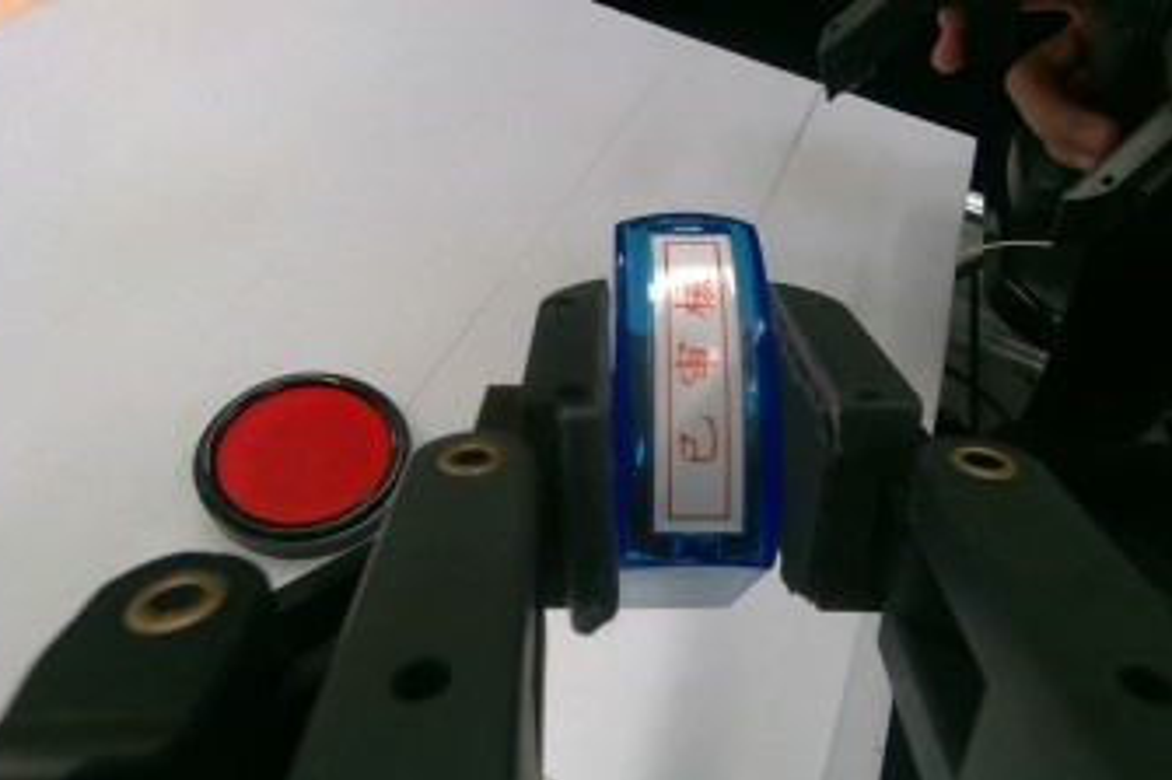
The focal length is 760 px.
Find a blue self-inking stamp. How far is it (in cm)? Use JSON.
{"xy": [697, 456], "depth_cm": 10.1}
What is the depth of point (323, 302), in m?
0.31
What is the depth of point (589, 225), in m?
0.37
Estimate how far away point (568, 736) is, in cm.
22.6
